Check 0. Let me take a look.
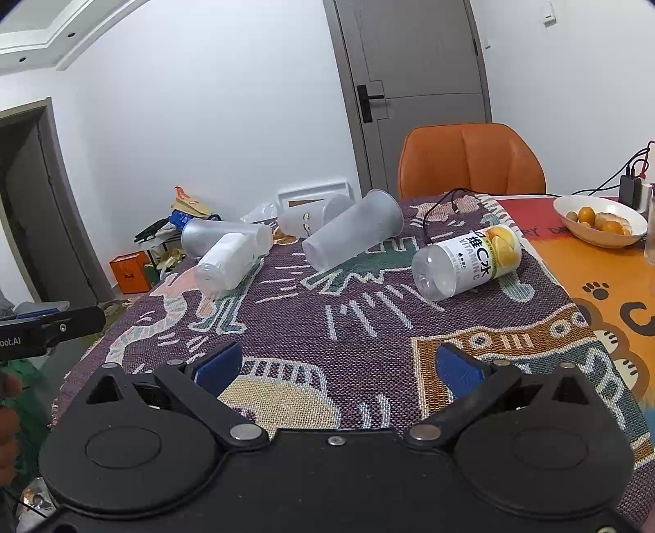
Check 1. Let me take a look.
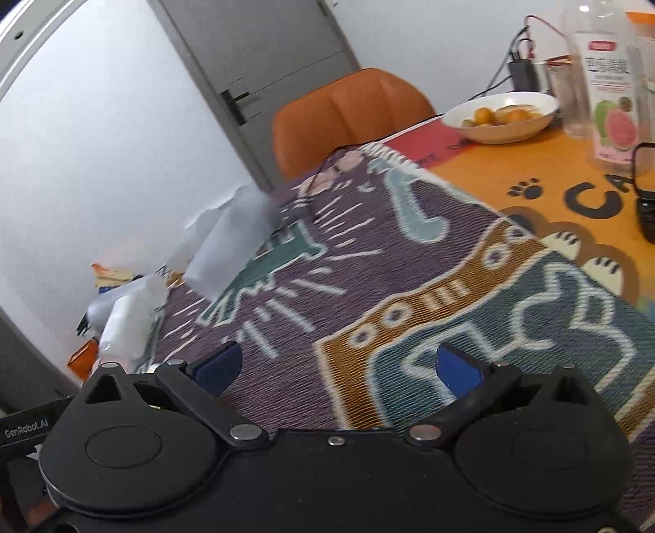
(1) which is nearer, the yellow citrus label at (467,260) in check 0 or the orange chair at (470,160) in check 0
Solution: the yellow citrus label
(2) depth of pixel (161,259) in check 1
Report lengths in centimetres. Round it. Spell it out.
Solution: one hundred seventy-four centimetres
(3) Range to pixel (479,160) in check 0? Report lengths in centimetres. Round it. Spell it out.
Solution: eighty-two centimetres
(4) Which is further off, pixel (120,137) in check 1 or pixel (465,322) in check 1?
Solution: pixel (120,137) in check 1
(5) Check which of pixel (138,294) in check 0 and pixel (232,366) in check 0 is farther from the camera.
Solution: pixel (138,294) in check 0
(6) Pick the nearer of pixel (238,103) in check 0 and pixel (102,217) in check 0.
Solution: pixel (238,103) in check 0
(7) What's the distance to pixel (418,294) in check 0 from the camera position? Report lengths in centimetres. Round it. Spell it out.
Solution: thirty-five centimetres
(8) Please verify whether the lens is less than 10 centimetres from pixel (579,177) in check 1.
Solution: no
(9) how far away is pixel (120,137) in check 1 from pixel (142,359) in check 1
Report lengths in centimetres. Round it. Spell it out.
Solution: one hundred sixty-six centimetres
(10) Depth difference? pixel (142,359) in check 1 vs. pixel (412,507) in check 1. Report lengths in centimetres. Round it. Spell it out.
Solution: thirty centimetres
